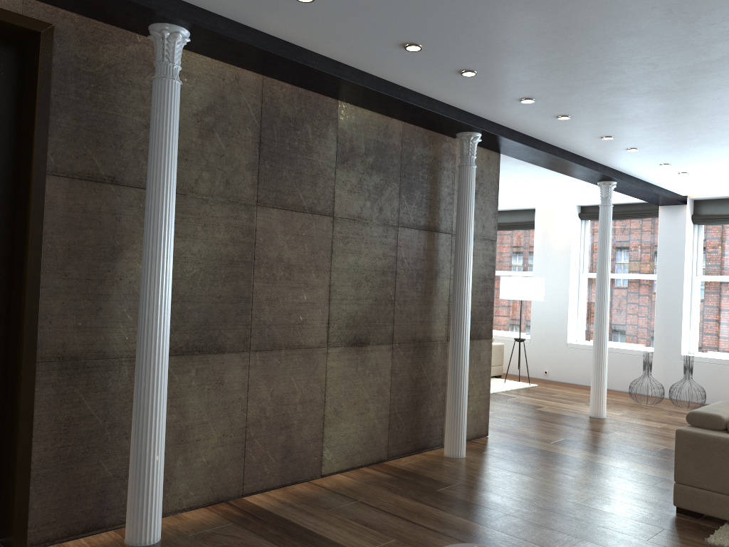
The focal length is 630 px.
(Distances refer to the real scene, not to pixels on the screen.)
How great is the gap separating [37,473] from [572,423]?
576 centimetres

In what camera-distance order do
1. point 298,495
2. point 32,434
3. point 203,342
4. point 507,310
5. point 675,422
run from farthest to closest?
point 507,310 > point 675,422 > point 298,495 > point 203,342 > point 32,434

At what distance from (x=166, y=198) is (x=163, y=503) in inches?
74.1

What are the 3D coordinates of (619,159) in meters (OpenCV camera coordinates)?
(2.80, -1.25, 6.93)

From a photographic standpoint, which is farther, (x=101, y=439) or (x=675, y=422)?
(x=675, y=422)

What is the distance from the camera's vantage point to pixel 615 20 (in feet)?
11.3

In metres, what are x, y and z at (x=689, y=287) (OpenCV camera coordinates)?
(4.89, 0.21, 9.49)

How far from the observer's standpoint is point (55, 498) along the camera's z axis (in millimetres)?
3439

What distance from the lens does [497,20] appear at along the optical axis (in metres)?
3.51

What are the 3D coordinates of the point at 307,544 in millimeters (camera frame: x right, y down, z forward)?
(-327, 1547, 3605)

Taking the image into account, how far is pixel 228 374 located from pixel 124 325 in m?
0.81

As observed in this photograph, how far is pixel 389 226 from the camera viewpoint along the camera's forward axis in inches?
209

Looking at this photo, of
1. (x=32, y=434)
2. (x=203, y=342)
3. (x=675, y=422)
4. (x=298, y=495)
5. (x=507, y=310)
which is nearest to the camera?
(x=32, y=434)

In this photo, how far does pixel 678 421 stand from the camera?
25.3 ft

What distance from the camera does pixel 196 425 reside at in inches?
160

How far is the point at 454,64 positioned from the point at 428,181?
1.56 m

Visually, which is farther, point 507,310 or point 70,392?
point 507,310

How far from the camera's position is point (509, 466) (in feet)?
17.7

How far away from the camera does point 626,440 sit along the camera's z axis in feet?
21.5

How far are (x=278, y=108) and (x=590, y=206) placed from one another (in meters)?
7.64

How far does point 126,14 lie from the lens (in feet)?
11.2

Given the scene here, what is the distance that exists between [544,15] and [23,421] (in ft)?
11.5

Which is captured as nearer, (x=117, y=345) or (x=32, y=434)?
(x=32, y=434)
